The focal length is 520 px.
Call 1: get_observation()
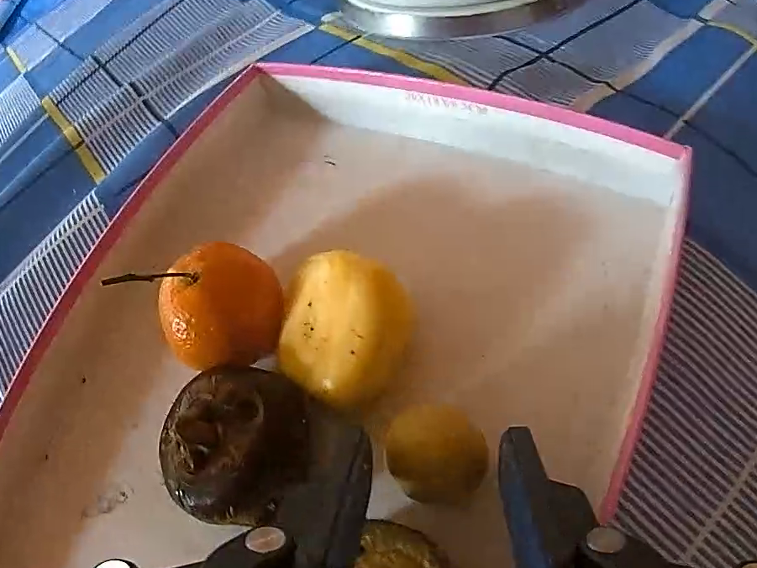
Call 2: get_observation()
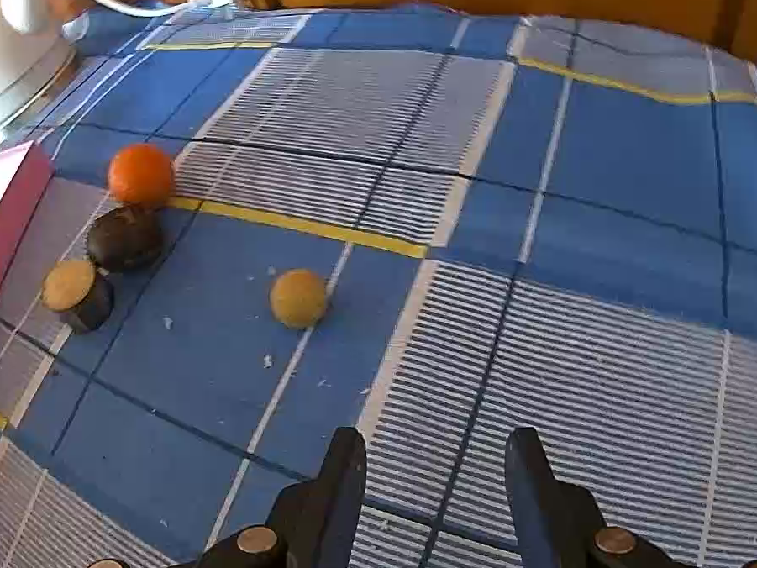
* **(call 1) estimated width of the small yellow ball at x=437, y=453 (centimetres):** 3.0
